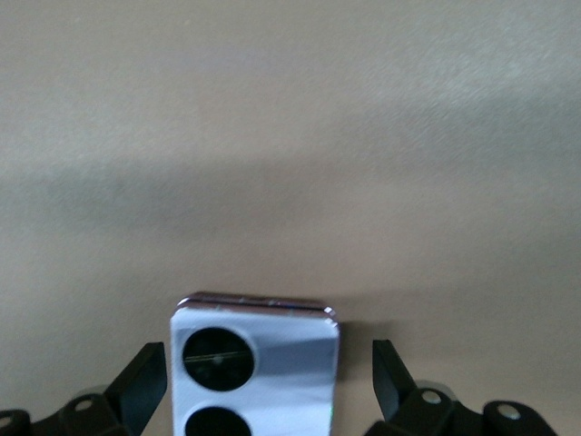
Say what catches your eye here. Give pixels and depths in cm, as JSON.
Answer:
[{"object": "small lilac folded phone", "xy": [255, 363], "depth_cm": 15.5}]

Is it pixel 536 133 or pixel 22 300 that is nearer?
pixel 536 133

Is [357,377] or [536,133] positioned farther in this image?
[357,377]

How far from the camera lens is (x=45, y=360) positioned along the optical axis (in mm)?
174

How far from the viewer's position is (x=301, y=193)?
0.150 metres

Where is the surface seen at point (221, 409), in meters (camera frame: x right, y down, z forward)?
(-0.033, 0.088, 0.162)

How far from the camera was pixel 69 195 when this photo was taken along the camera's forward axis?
6.13 inches

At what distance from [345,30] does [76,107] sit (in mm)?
116

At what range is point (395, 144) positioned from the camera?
0.143 meters

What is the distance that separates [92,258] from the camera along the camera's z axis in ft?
0.529

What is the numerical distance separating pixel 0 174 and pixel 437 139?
7.49 inches

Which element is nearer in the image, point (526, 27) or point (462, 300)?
point (526, 27)

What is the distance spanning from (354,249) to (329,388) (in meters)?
0.062

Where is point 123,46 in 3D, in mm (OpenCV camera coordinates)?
(-68, -70, 141)

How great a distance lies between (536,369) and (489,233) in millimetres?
70

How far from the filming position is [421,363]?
0.163 meters

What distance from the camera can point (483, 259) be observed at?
5.95 inches

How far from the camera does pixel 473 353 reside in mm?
161
